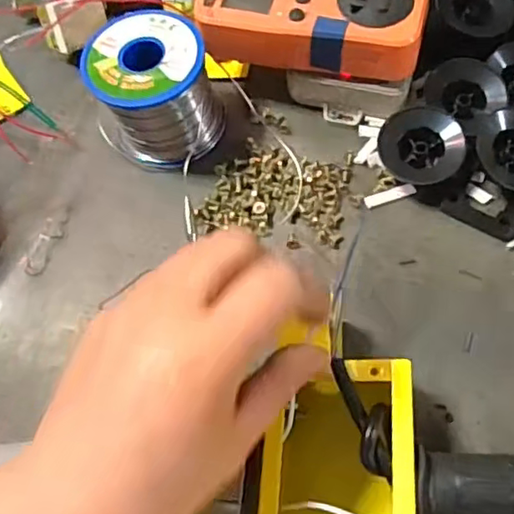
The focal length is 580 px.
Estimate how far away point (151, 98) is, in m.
0.308
